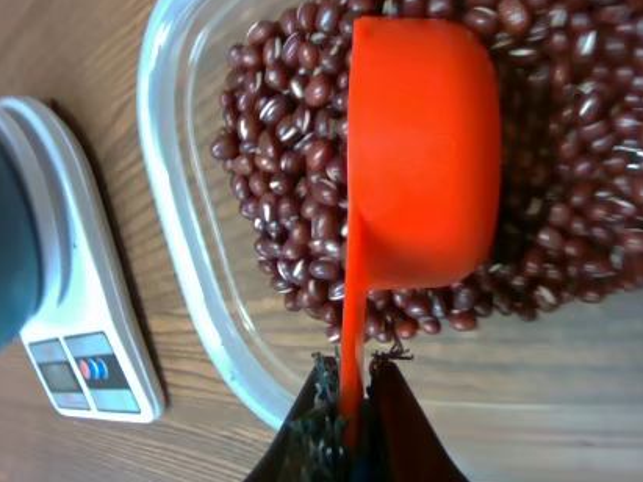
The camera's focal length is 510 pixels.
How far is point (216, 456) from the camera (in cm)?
28.6
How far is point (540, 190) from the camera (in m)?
0.114
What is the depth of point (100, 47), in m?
0.285
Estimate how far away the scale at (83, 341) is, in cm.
32.8
